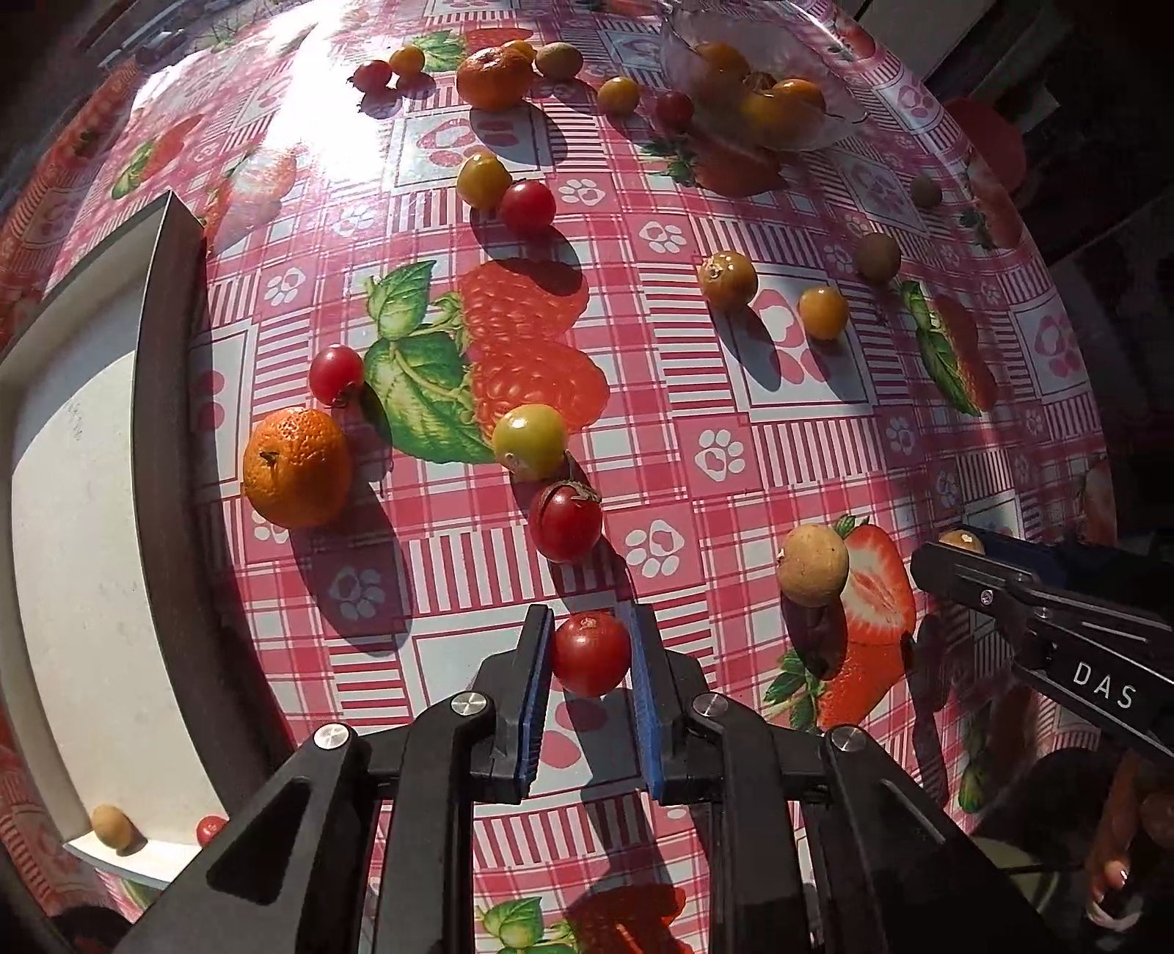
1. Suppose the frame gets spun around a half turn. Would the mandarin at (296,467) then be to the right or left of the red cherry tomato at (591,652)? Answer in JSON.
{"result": "right"}
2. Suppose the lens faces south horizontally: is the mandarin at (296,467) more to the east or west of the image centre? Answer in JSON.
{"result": "east"}
